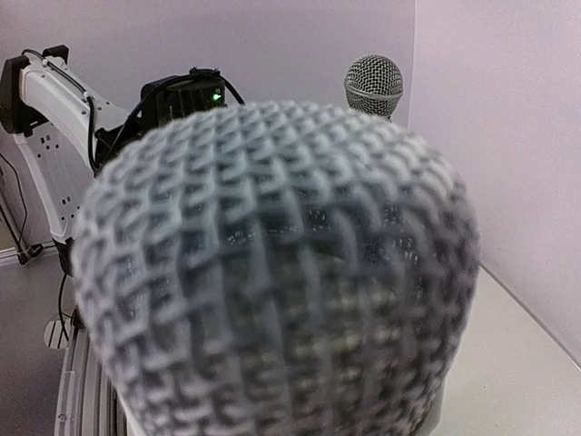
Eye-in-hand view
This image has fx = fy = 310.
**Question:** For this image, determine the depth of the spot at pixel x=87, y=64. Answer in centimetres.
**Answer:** 48.7cm or so.

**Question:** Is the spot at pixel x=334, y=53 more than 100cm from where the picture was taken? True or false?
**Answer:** False

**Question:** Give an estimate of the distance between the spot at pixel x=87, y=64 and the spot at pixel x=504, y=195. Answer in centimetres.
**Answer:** approx 87.5cm

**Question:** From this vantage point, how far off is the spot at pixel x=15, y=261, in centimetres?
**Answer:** Estimated at 60.6cm.

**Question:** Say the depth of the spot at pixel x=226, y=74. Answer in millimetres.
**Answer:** I'd say 592mm.

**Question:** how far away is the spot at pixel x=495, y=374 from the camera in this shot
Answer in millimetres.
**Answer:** Estimated at 367mm.

